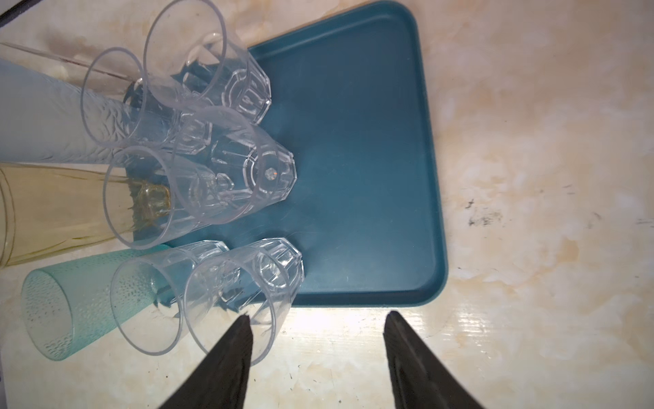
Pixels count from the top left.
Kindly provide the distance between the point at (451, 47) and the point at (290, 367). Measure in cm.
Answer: 35.5 cm
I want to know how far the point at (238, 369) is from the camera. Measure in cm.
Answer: I'd say 8.3 cm.
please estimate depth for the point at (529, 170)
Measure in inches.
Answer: Its depth is about 7.8 in.
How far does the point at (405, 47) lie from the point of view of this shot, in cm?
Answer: Roughly 22.1 cm.
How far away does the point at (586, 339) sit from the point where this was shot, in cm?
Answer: It's about 18.8 cm away.
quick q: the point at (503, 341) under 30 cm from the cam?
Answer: yes
